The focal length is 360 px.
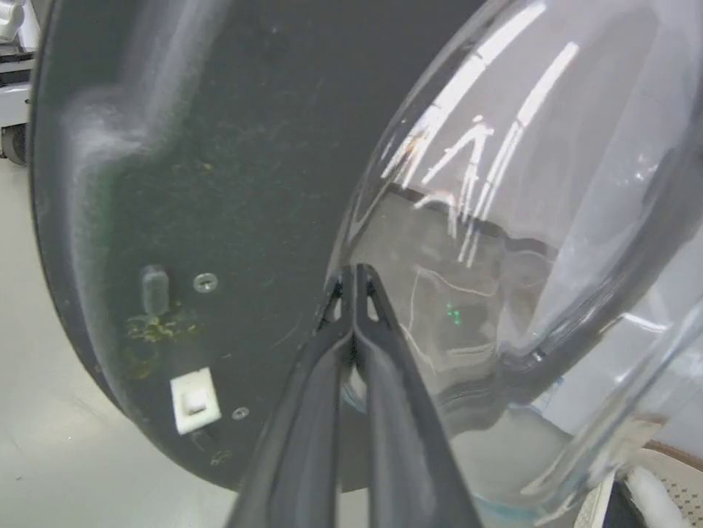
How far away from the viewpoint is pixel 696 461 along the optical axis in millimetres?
418

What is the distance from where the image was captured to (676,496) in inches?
17.28

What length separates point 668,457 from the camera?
1.394ft

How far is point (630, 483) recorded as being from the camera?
42.8cm
